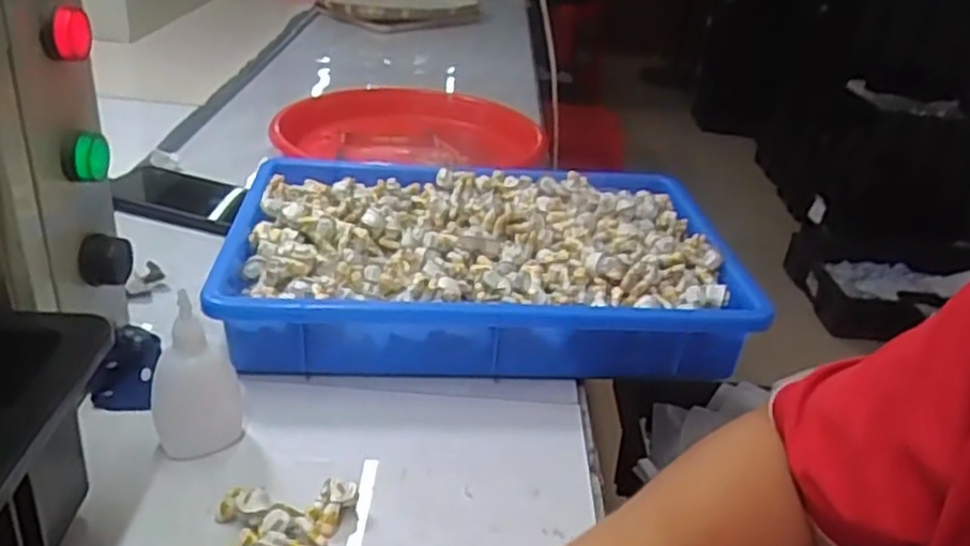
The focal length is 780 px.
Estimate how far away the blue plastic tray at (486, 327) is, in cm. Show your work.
Endpoints: (203, 284), (773, 306)
Physical size ≈ 43.6 cm
Size in pixels = √((773 − 203)² + (306 − 284)²) = 570 px
Depth = focal length × physical size ÷ size in pixels = 780 × 43.6 ÷ 570 = 59.7 cm
